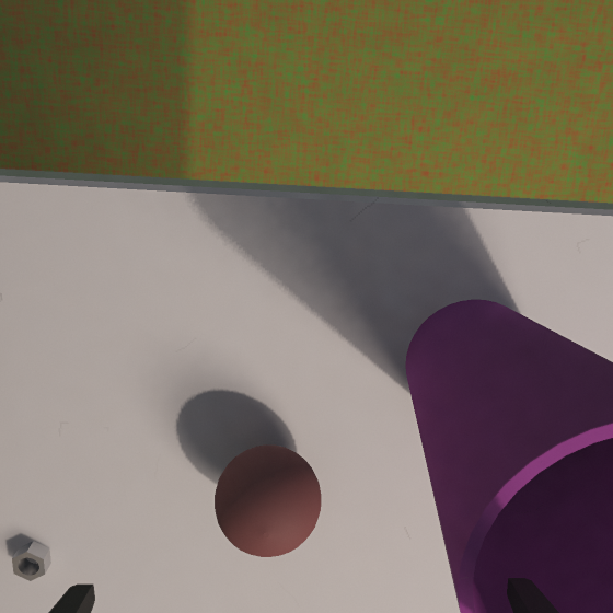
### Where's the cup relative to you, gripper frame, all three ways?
Right: 4.2 cm, up: 4.0 cm and back: 0.2 cm.

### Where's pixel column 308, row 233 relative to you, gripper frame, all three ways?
Right: 0.3 cm, up: 6.9 cm and forward: 9.5 cm.

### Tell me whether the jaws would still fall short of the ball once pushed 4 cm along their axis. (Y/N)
Y.

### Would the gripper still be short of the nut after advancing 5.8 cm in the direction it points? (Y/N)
Y.

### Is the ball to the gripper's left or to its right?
Left.

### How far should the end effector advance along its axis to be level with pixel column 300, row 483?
Approx. 6.8 cm.

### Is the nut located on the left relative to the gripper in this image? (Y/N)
Y.

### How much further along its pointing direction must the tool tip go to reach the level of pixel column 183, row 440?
Approx. 9.6 cm.

